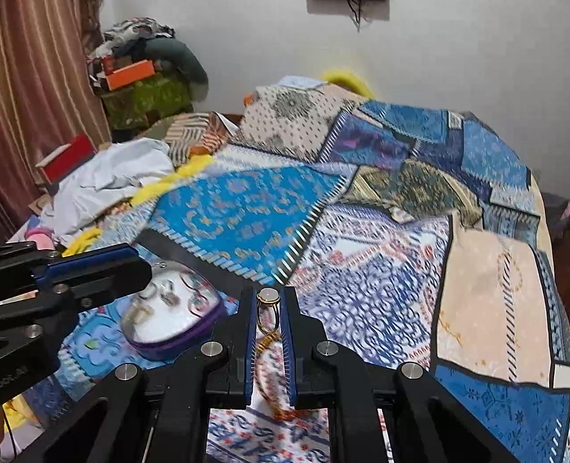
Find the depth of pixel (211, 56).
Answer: roughly 55.9 inches
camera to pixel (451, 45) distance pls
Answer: roughly 35.6 inches
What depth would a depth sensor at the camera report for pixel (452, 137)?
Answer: roughly 23.5 inches
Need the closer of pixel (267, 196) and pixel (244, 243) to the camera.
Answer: pixel (244, 243)
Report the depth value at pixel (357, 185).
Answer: roughly 17.0 inches
